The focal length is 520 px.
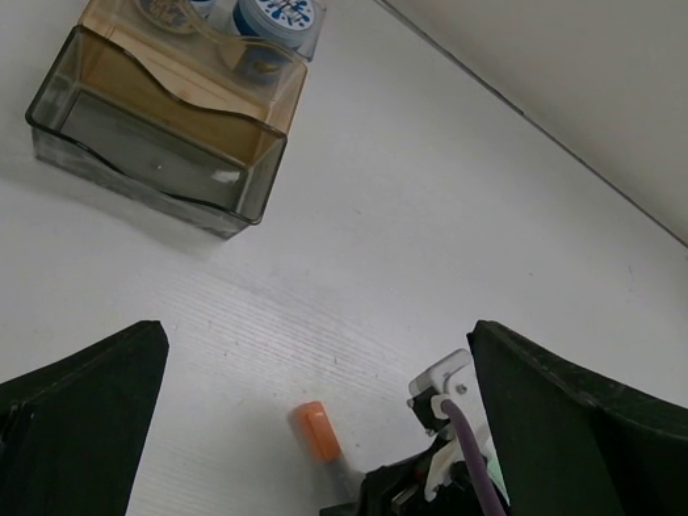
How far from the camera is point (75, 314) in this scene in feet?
1.140

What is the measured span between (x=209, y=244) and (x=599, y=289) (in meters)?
0.520

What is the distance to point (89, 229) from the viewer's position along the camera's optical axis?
0.369 metres

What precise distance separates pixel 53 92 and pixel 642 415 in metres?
0.374

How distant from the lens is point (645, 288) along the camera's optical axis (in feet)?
2.421

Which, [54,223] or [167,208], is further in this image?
[167,208]

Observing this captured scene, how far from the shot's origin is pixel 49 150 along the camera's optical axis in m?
0.340

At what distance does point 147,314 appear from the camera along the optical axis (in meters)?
0.372

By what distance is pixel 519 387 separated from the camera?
0.114 metres

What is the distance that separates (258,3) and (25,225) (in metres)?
0.242

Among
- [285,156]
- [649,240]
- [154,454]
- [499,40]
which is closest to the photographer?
[154,454]

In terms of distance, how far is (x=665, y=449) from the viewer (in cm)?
6.3

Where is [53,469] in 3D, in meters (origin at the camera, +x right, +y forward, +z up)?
(-0.052, 0.090, -0.038)

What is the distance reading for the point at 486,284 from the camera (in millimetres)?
566

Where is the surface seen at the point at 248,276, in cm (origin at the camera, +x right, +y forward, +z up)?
(-7.8, 42.3, -1.5)

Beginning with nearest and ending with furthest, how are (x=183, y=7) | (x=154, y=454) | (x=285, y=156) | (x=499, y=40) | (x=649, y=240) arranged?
(x=154, y=454), (x=183, y=7), (x=285, y=156), (x=499, y=40), (x=649, y=240)

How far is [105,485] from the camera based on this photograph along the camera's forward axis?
110 millimetres

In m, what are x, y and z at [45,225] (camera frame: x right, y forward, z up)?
(-0.208, 0.354, 0.023)

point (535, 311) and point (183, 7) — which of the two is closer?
point (183, 7)

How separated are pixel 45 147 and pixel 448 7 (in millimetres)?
487

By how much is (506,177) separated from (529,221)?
6.1 centimetres

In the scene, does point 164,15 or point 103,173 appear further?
point 164,15

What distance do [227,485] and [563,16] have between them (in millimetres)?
598
